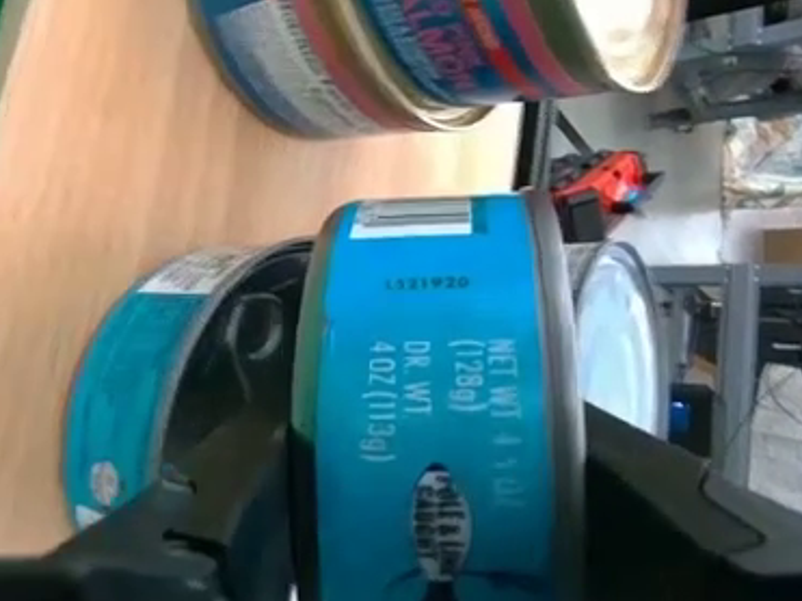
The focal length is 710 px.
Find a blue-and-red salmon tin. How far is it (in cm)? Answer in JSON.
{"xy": [437, 413], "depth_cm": 8.3}
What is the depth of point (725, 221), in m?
3.919
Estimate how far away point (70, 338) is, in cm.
13.9
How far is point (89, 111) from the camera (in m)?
0.142
